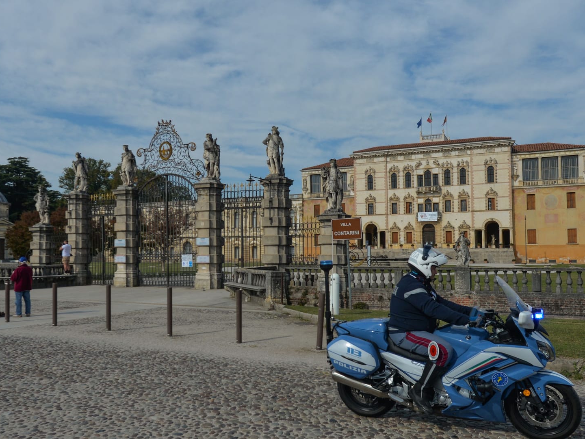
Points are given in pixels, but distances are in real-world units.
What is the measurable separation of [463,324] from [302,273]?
465 inches

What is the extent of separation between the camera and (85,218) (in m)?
24.3

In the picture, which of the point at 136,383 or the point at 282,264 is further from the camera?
the point at 282,264

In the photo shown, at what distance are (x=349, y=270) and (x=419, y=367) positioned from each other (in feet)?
29.0

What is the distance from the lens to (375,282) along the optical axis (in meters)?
15.6

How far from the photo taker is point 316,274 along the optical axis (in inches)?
633

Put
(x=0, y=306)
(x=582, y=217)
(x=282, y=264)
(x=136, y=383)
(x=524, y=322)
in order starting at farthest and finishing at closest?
1. (x=582, y=217)
2. (x=282, y=264)
3. (x=0, y=306)
4. (x=136, y=383)
5. (x=524, y=322)

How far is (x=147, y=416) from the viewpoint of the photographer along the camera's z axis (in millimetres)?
5322

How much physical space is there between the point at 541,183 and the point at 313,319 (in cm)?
5345

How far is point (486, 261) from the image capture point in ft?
164

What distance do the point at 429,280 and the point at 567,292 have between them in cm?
1088

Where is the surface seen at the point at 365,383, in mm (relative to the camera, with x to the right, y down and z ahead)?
(710, 1588, 4979)

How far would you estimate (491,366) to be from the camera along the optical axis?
14.5ft

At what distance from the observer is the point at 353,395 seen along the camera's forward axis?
17.2 ft

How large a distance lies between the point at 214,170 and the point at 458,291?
409 inches

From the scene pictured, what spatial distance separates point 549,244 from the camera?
5660 centimetres

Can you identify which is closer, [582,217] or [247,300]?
[247,300]

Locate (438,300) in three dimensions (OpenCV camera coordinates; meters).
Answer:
(1.40, 0.77, 4.87)

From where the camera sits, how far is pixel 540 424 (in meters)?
4.36

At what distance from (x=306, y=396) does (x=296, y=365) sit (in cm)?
159

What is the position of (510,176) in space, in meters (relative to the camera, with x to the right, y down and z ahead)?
(24.86, -4.87, 57.69)

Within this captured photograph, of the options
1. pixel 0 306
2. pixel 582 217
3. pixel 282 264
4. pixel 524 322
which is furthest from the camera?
pixel 582 217
